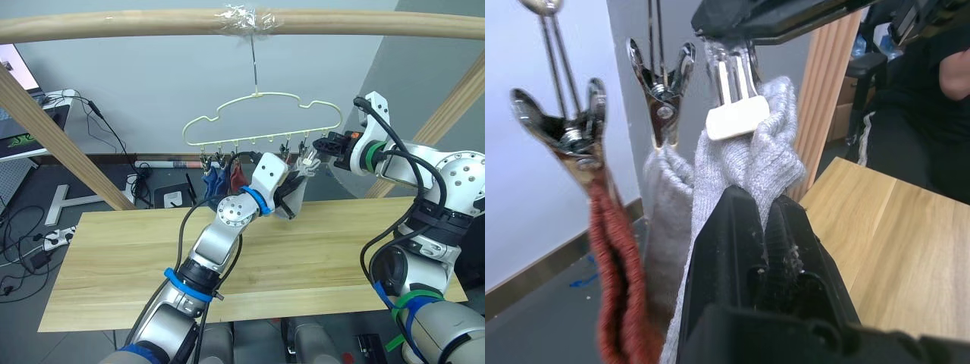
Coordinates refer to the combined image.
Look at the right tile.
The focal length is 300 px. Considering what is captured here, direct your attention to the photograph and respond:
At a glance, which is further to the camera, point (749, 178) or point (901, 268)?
point (901, 268)

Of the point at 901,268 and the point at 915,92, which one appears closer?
the point at 901,268

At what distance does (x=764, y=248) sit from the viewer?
6.7 centimetres

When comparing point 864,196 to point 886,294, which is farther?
point 864,196

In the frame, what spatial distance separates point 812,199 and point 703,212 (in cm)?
34.9

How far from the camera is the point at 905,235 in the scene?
0.345 m

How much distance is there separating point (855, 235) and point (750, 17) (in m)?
0.315

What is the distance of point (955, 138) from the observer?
0.871 m

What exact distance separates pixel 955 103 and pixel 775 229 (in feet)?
3.379

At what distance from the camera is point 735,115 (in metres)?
0.102

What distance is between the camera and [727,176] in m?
0.101

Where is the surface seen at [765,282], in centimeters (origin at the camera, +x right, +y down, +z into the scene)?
(0.8, 2.1, 6.2)

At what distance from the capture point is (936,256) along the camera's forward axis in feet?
1.035

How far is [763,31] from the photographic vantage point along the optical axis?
0.111m

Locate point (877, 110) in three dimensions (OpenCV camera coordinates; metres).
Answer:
(0.467, -0.220, 0.931)

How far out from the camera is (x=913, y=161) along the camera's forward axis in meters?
0.902

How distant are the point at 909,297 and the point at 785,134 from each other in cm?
27.7

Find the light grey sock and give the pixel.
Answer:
[747,162]
